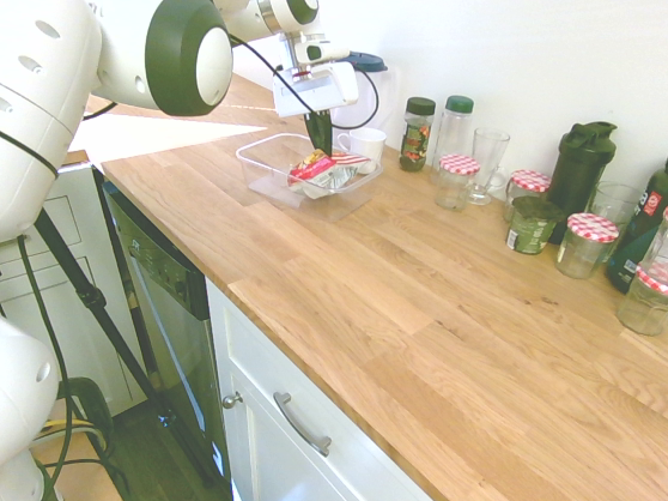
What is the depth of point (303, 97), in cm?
87.3
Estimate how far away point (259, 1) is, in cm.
71.1
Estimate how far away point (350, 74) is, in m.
0.810
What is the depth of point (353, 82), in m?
0.816
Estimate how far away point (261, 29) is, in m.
0.748
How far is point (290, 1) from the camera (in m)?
0.708
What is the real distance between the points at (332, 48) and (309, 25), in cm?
6.2
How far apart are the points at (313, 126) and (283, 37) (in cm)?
15.7
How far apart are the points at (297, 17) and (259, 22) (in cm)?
6.1
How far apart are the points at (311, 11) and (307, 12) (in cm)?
1.3
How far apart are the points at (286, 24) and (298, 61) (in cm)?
8.2
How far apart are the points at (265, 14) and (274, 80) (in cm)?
18.8
